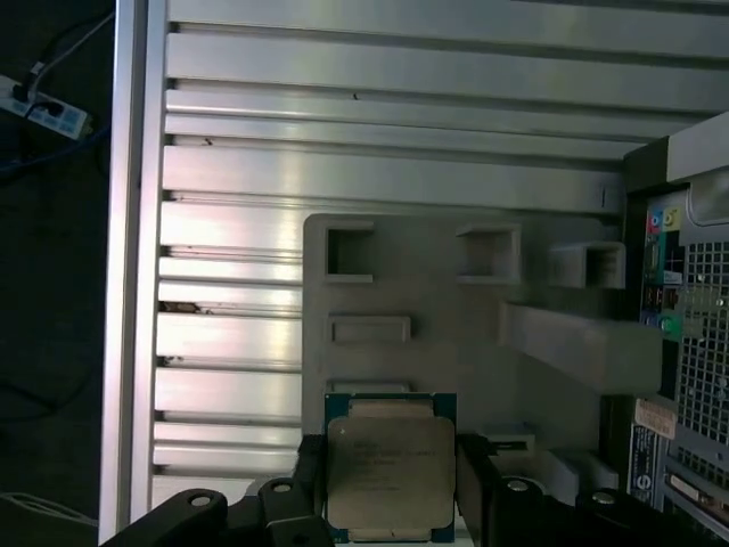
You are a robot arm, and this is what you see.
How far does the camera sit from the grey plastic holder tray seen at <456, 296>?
32.1 centimetres
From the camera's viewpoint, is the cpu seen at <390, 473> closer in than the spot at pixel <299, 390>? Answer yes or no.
yes
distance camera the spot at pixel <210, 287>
32.3 centimetres
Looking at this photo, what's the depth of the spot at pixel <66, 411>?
112.3 centimetres
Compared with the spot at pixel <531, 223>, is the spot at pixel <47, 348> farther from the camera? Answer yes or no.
yes
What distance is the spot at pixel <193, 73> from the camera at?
31.8 centimetres
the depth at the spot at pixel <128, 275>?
32.1 centimetres
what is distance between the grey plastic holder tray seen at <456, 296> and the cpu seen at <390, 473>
18.7 centimetres
